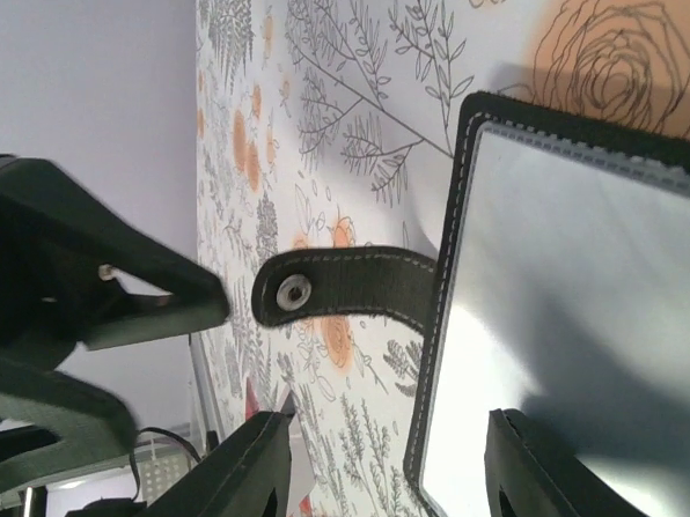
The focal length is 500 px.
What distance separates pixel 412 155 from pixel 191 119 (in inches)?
19.39

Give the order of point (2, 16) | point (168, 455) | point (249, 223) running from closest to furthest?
point (249, 223)
point (2, 16)
point (168, 455)

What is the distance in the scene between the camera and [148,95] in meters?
0.539

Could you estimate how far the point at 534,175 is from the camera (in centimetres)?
8.1

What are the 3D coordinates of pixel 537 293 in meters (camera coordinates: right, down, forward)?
(0.034, 0.006, 0.085)

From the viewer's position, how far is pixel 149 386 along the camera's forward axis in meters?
0.791

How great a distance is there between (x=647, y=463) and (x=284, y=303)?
3.31 inches

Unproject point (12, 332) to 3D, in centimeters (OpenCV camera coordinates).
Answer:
(-10.7, 2.4, 16.8)

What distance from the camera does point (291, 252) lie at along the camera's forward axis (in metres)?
0.124

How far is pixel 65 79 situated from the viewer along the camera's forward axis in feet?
1.656

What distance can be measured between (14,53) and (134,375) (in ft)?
1.521

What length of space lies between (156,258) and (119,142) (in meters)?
0.474

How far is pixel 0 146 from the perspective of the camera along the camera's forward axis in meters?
0.521

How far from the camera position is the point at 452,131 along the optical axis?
114 millimetres

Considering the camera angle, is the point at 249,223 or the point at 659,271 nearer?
the point at 659,271

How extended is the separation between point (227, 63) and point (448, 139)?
278 mm

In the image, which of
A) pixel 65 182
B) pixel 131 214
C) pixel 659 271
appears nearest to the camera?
pixel 659 271

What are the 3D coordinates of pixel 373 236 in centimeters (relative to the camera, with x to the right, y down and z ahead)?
(0.9, -0.7, 15.9)

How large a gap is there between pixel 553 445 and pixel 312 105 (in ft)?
0.533

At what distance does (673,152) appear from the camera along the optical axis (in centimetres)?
6.1

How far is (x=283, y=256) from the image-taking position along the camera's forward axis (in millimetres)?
123

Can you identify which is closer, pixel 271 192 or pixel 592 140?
pixel 592 140

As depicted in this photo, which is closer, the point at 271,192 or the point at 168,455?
the point at 271,192
